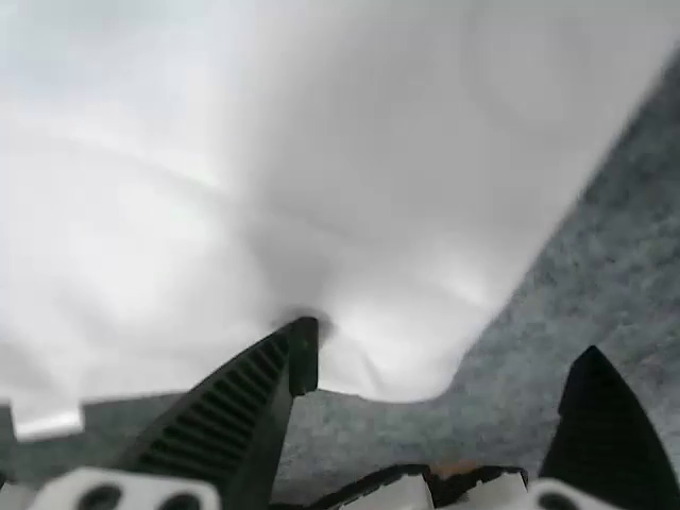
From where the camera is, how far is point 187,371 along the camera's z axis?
0.531 feet

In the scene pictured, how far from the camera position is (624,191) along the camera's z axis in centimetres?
12.5

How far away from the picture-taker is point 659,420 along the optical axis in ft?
0.745

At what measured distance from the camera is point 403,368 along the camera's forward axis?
0.173 m

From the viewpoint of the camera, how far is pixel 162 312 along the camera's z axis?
140mm

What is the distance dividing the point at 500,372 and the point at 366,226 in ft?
0.307

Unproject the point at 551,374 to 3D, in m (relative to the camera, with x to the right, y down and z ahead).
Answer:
(0.078, 0.046, 0.186)

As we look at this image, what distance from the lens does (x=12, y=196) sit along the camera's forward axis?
109 millimetres

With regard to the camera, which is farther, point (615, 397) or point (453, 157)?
point (453, 157)

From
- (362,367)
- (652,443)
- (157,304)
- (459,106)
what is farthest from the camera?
(362,367)

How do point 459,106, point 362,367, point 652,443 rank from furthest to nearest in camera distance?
point 362,367 → point 459,106 → point 652,443

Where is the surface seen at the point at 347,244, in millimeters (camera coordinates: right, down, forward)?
(-1, -3, 129)

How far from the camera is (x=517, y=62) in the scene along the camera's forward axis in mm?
99

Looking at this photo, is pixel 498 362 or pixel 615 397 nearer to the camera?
pixel 615 397

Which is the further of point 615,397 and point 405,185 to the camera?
point 405,185

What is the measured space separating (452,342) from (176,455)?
105 millimetres

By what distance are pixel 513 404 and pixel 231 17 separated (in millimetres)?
179

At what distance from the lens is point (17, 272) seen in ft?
0.408

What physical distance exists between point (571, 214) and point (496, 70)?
49 mm

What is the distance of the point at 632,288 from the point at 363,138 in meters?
0.105

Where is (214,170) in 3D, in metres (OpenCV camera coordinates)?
(-0.031, -0.019, 0.109)

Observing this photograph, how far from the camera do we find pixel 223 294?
137 millimetres

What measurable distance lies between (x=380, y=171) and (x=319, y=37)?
0.033m
